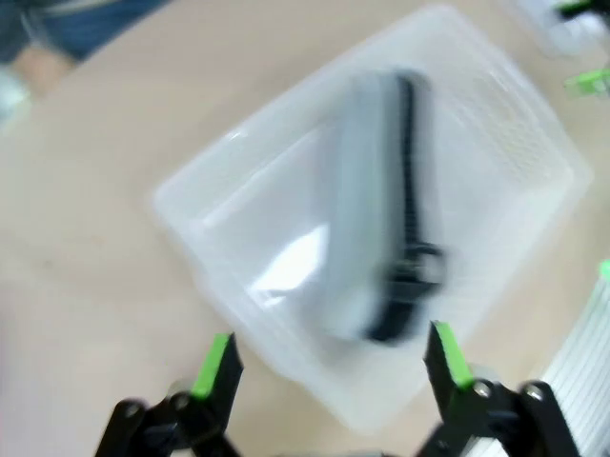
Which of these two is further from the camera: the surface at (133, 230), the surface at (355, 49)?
the surface at (355, 49)
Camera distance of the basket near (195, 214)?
about 28.3 centimeters
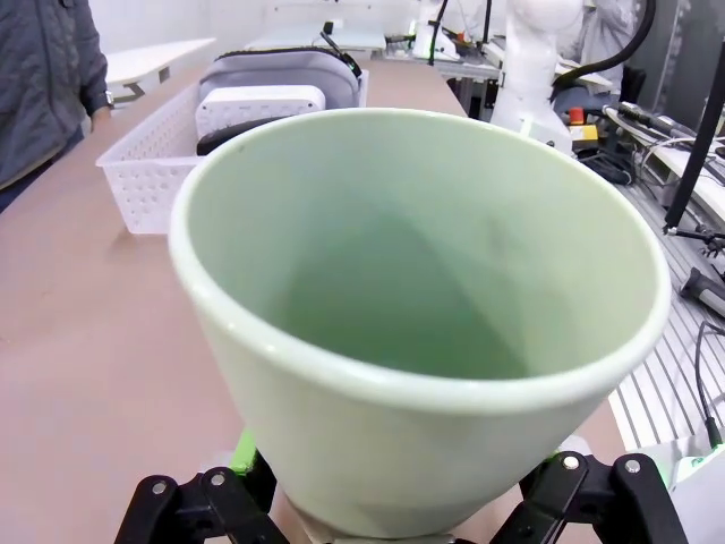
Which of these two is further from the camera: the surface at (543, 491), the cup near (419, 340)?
the cup near (419, 340)
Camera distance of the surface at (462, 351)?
about 13.6 centimeters
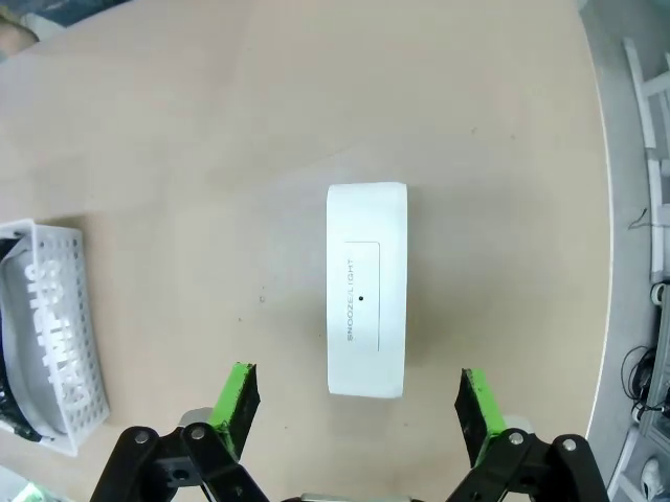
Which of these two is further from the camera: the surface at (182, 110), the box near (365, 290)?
the surface at (182, 110)
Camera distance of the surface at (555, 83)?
about 26.2 centimeters
